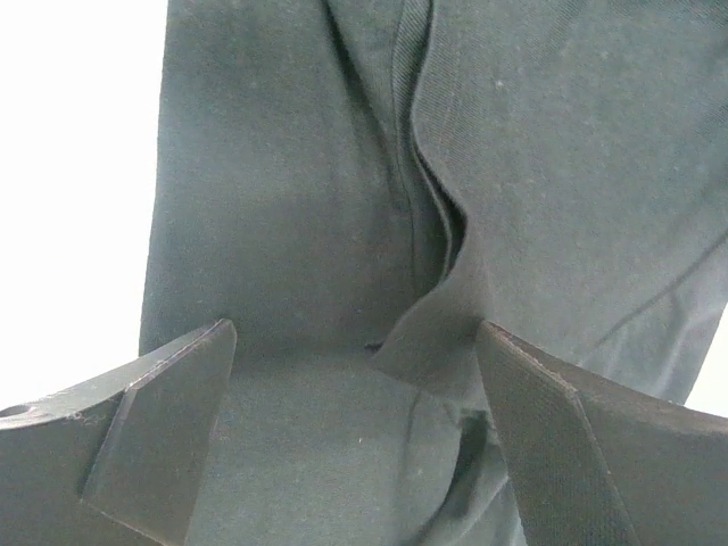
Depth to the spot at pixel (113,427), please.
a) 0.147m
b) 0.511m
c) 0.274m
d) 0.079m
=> d
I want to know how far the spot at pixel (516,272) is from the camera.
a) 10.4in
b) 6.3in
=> b
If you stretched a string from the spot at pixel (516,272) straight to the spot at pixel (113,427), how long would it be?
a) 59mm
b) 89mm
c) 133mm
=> c
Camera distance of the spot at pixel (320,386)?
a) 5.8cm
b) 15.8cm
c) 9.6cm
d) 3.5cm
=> b
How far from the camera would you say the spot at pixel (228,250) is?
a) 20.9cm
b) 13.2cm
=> b
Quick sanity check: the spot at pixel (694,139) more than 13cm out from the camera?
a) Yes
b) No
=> a
